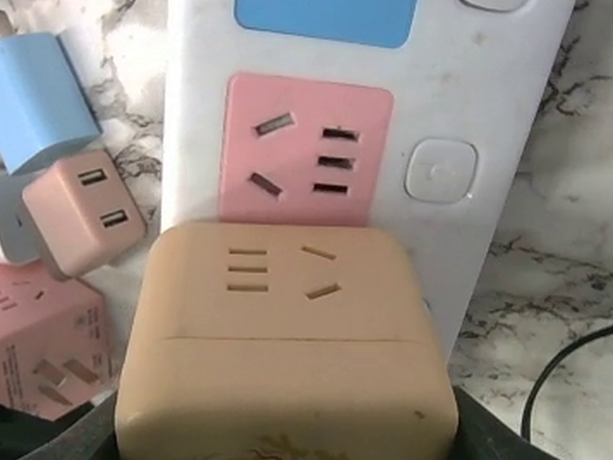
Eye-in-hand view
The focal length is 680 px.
[request] Does dragging the plug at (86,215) leftward take it away from the middle of the image?
[reply] yes
[request] With a close-up lens at one fixed working distance, which of the socket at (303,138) or the tan cube adapter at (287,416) would take more scanning to image completely?
[reply] the tan cube adapter
[request] To help a person at the camera spot the plug, should I tell them it's left or right of the long white power strip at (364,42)?
[reply] left
[request] A robot reported the long white power strip as the more distant object compared with the plug. Was that report accurate?
[reply] no
[request] Is it false that the tan cube adapter is smaller than the socket in real life?
[reply] yes
[request] A graduated filter darkens the photo progressively toward its bottom edge. Which of the long white power strip or the socket gets darkened more?
[reply] the socket
